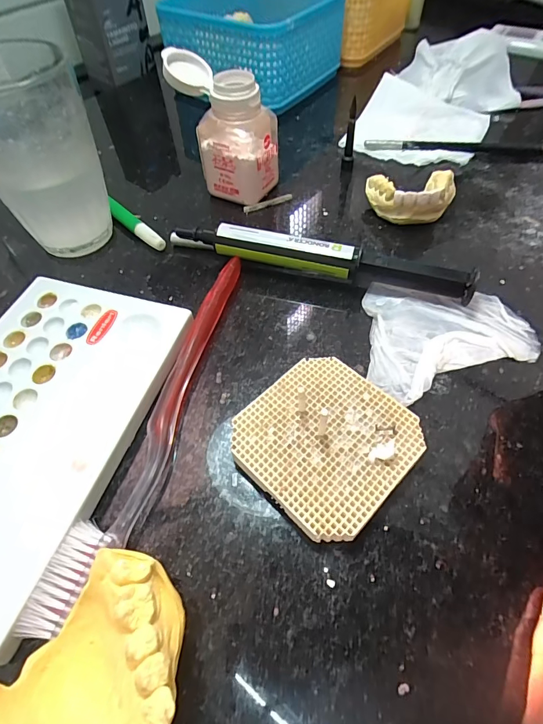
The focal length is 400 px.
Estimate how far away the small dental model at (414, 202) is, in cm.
25.7
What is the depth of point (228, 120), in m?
0.243
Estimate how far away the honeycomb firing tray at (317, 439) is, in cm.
17.0
